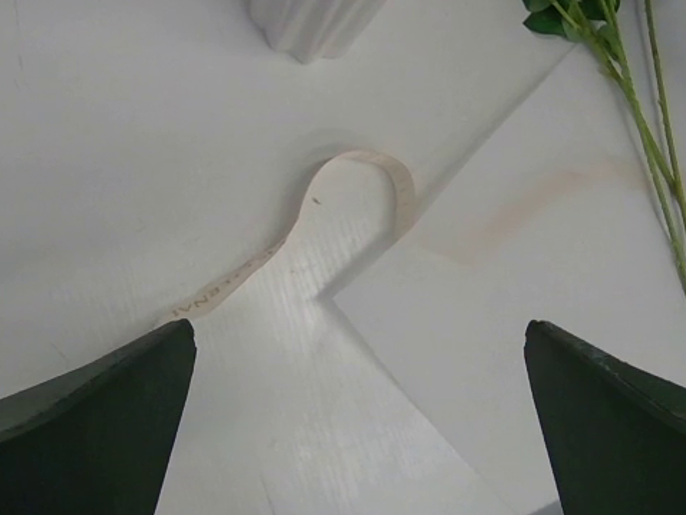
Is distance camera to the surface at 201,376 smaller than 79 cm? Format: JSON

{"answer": true}

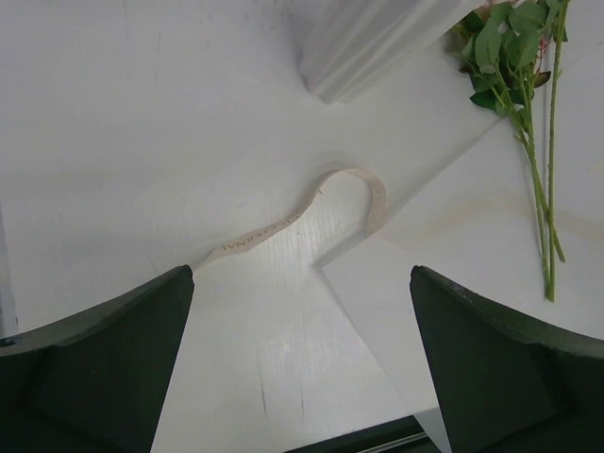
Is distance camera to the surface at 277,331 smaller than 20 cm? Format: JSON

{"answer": false}

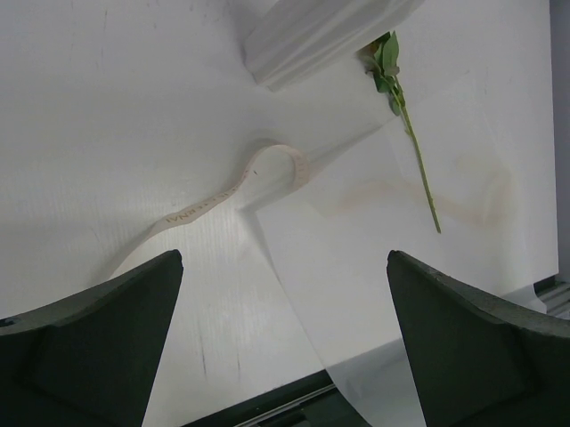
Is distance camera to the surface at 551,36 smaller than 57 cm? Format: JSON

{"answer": false}

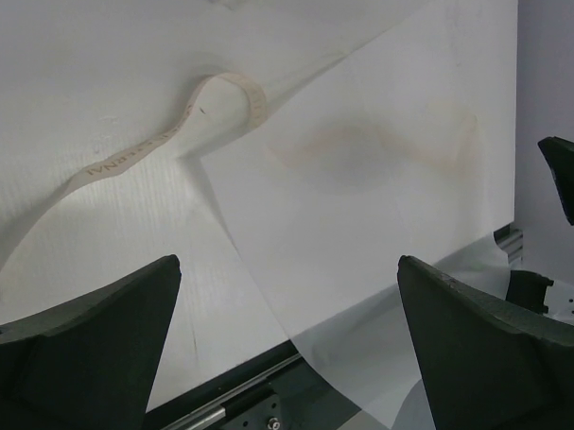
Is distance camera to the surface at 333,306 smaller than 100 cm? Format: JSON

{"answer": true}

